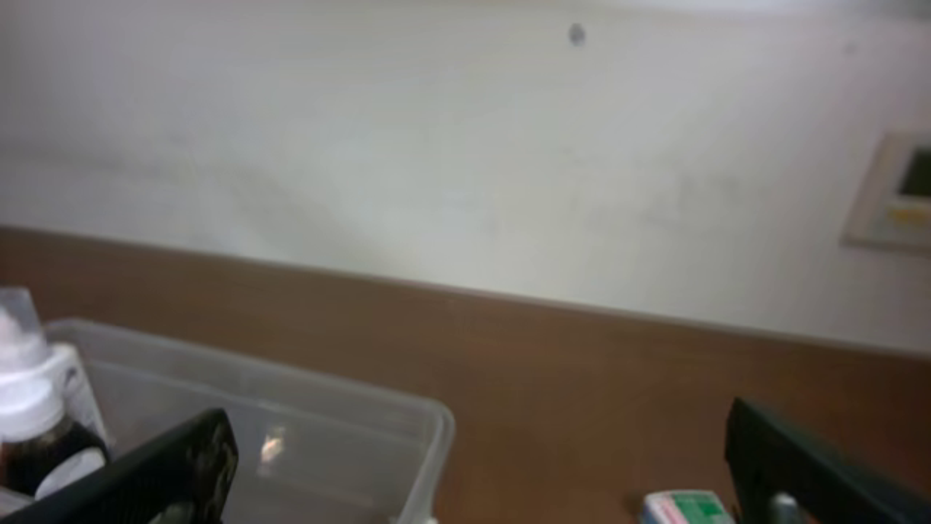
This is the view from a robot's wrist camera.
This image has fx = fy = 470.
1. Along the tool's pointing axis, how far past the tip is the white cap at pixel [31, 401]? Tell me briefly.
12.9 centimeters along the approach axis.
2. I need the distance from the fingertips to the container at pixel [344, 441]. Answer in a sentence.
It measures 25.7 centimeters.
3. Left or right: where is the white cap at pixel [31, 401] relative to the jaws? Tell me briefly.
Left, as far as I can tell.
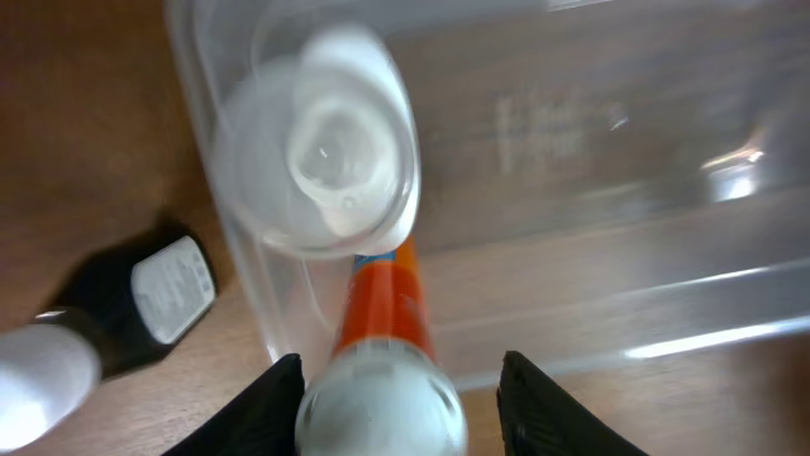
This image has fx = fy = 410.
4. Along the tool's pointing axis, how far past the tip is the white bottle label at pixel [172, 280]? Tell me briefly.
7.8 centimeters along the approach axis.
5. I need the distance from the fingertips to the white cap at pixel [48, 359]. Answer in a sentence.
It measures 10.5 centimeters.
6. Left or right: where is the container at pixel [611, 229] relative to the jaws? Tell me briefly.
Right, as far as I can tell.
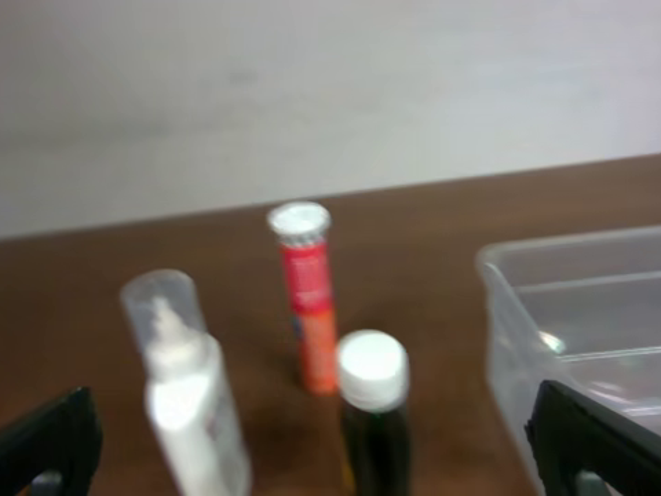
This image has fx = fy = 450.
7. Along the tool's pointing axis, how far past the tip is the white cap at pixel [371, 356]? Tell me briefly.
8.2 centimeters along the approach axis.
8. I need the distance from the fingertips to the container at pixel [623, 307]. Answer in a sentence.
It measures 29.8 centimeters.
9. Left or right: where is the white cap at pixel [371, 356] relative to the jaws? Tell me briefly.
Right, as far as I can tell.
